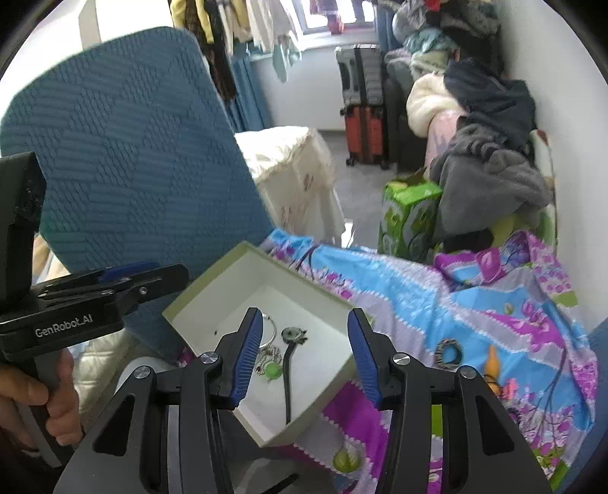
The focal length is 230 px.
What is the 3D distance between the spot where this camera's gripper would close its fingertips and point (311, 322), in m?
0.25

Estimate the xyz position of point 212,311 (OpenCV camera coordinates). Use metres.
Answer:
(-0.153, 0.100, 0.372)

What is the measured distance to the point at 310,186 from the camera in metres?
0.70

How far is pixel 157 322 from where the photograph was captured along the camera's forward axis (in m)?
0.30

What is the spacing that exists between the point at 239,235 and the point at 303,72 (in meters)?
2.03

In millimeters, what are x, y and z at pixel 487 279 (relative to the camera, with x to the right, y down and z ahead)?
(430, 61, 413)

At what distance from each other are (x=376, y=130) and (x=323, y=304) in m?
1.37

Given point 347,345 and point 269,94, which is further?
point 269,94

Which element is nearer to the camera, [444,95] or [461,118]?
[461,118]

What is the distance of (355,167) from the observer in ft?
5.08

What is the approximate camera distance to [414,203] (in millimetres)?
638

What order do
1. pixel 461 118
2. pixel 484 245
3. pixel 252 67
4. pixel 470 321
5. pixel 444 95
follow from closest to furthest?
pixel 470 321 < pixel 484 245 < pixel 461 118 < pixel 444 95 < pixel 252 67

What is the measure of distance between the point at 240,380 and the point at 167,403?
3.1 centimetres

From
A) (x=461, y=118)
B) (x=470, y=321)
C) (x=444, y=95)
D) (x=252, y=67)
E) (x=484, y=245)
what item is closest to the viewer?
(x=470, y=321)

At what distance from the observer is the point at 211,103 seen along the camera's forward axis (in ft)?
1.01

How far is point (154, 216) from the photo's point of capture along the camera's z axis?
280mm

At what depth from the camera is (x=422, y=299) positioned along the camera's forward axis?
1.114 feet

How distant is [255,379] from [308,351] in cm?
9.3

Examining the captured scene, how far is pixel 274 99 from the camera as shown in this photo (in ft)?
6.51

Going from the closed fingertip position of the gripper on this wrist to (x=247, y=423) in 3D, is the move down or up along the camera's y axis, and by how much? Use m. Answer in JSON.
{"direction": "down", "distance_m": 0.136}

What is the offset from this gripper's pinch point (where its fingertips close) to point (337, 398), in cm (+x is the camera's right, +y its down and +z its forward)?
(4.6, 15.7, 13.7)

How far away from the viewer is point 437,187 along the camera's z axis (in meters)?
0.67

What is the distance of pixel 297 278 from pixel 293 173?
1.282 ft

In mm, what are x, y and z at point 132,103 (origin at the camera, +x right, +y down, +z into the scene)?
(-230, -204, 204)

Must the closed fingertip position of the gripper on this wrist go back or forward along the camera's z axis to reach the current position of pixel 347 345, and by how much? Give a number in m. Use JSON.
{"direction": "forward", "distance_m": 0.194}

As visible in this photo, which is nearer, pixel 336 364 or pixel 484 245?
pixel 336 364

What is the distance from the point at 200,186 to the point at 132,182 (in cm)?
11.8
